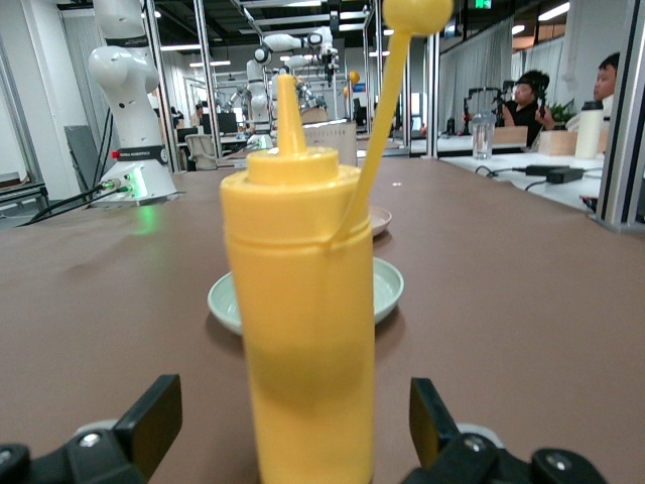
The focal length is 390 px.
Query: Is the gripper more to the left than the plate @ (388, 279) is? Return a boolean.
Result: true
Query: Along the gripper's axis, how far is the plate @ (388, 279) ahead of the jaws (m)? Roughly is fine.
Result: 0.26 m
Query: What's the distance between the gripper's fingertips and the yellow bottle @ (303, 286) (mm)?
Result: 47 mm
